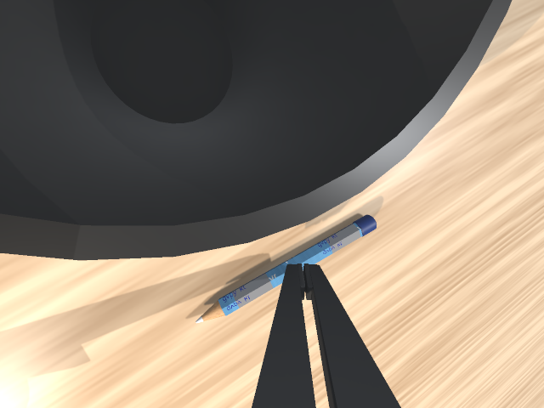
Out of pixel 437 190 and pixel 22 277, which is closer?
pixel 22 277

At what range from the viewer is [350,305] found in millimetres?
176

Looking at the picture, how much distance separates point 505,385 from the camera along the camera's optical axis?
314 mm

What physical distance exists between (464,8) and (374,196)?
5.34 inches

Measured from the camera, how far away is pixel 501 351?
11.18 inches

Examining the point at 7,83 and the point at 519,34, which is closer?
the point at 7,83

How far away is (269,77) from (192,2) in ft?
0.178

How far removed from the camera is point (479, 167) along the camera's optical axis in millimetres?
188

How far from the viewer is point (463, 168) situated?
182 millimetres

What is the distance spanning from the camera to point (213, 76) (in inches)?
4.13

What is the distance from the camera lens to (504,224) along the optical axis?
22.0 centimetres

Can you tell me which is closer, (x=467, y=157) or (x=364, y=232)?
(x=364, y=232)

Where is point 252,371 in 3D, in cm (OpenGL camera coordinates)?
(-1.3, -10.6, -15.9)

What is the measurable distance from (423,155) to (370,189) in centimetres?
4.6

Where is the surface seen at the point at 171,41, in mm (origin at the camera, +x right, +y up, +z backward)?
(-39, 63, -97)

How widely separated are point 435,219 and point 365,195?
0.235ft

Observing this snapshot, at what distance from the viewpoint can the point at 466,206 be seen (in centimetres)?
19.5
